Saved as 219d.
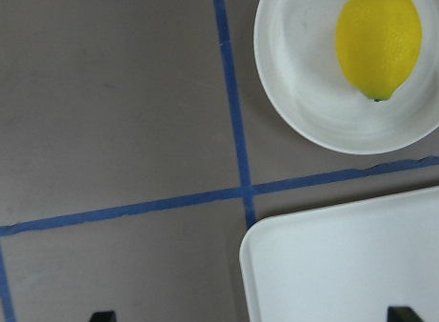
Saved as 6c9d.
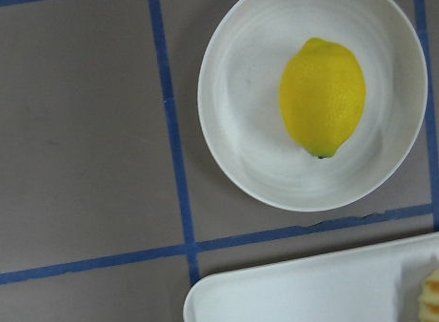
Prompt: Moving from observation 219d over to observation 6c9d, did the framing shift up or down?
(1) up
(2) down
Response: 1

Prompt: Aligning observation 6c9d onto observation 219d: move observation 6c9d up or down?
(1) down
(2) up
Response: 2

